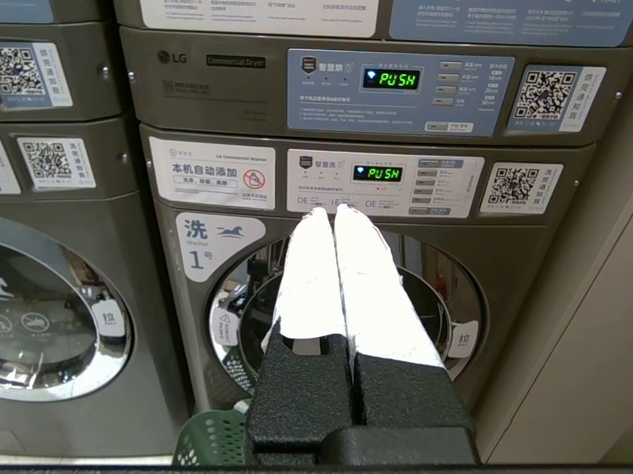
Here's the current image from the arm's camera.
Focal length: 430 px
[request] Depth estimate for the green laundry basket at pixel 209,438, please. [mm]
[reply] 1025 mm
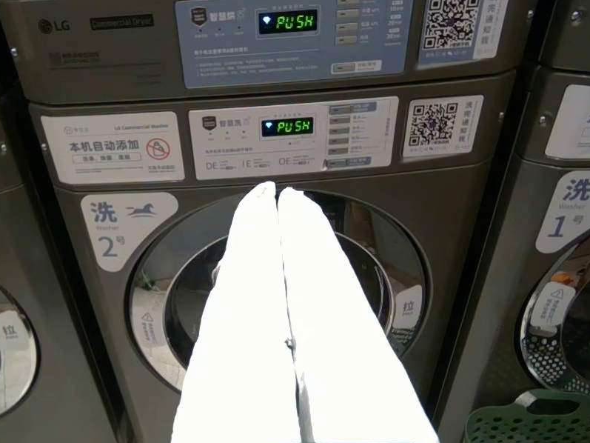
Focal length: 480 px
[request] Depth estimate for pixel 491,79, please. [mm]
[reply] 693 mm
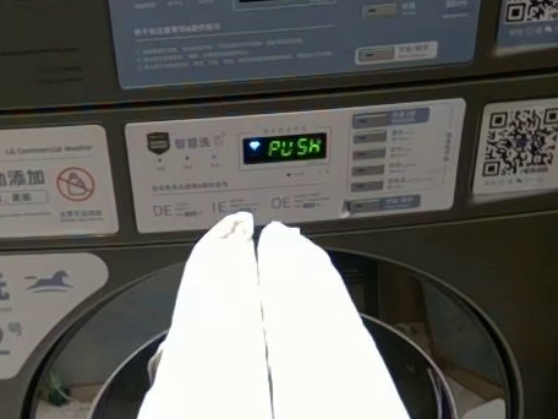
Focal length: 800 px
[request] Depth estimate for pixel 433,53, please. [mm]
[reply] 672 mm
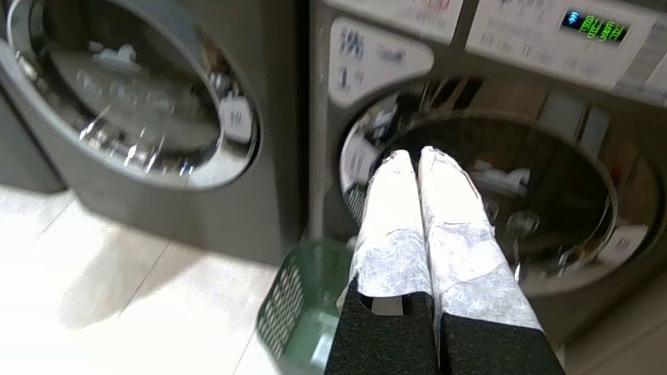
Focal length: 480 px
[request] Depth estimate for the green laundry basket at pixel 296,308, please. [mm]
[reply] 1185 mm
